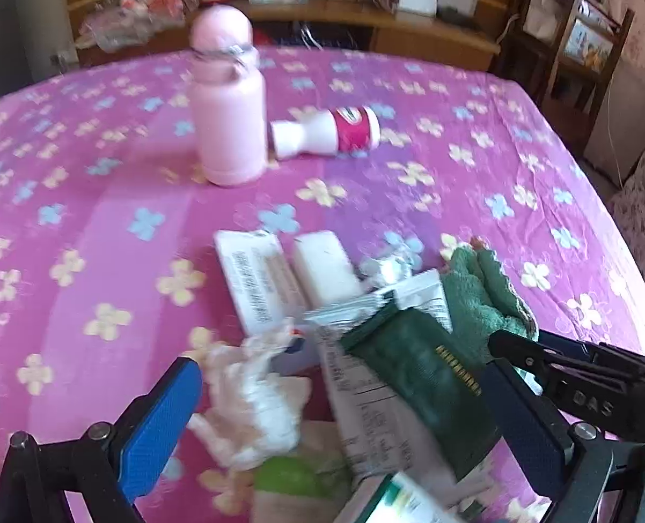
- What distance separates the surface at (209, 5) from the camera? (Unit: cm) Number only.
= 96.8
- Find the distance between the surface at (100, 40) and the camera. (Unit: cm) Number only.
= 83.0
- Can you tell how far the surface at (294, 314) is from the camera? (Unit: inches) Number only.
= 8.5
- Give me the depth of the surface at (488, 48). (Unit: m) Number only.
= 1.047
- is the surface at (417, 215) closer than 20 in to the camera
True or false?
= true
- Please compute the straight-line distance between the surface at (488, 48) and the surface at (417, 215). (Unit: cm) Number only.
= 128.2
